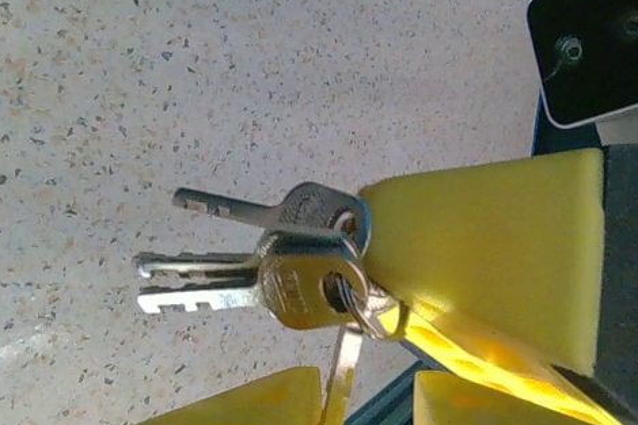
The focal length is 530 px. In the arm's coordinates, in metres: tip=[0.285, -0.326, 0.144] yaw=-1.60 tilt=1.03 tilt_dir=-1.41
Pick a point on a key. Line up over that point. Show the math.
Key: pixel (312, 204)
Spot straight below the gripper: (6, 246)
Gap right in the image ~ -0.001 m
Gap up in the image ~ 0.035 m
Image right, in the arm's axes = (cos(yaw), sin(yaw)) = (cos(-1.60), sin(-1.60)) = (-0.029, -1.000)
Image up, in the arm's axes = (-sin(yaw), cos(yaw)) = (1.000, -0.029)
Move = gap right * image right + gap up * image up = -0.001 * (-0.029, -1.000) + 0.035 * (1.000, -0.029) = (0.035, 0.000) m
New position = tip + move = (0.285, -0.326) + (0.035, 0.000) = (0.320, -0.326) m
Length of the move = sqrt(0.035**2 + 0.000**2) = 0.035 m
Lined up before the move (within 0.02 m)? 0.035 >= 0.02, so no
